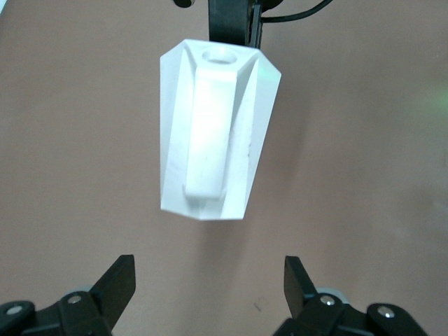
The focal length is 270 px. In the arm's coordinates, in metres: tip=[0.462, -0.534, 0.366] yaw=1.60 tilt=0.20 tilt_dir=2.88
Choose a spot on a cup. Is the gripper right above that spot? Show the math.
Cup: pixel (213, 134)
Spot straight below the gripper: (210, 223)
Offset right in the image ~ 0.003 m
Offset up in the image ~ 0.084 m
Image right, in the arm's axes = (cos(yaw), sin(yaw)) = (cos(1.60), sin(1.60)) = (-0.029, 1.000)
Image up, in the arm's axes = (-sin(yaw), cos(yaw)) = (-1.000, -0.029)
Move = offset right * image right + offset up * image up = 0.003 * (-0.029, 1.000) + 0.084 * (-1.000, -0.029) = (-0.084, 0.001) m
Target = tip + move = (0.462, -0.534) + (-0.084, 0.001) = (0.378, -0.533) m
Distance to move = sqrt((-0.084)**2 + 0.001**2) = 0.084 m
Lined up (within 0.02 m)? 0.084 >= 0.02, so no
